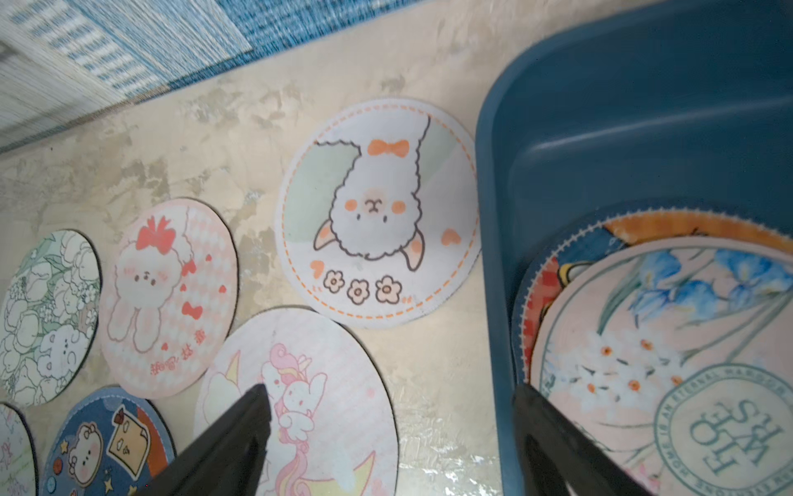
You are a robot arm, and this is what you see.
Prompt: which way to nudge the arm for the alpaca coaster at pixel column 378, row 210, left or right
Use a full sentence.
Response: To line up with the alpaca coaster at pixel column 378, row 210, the gripper must shift left.

Prompt: The floral coaster at pixel column 665, row 344 - right of the hand or not? (yes/no)
Response: Yes

Prompt: By how much should the gripper move forward to bring its tips level with the floral coaster at pixel column 665, row 344 in metres? Use a full sentence.
Response: Measured along the approach axis, the fingertips are short of the floral coaster at pixel column 665, row 344 by 0.051 metres.

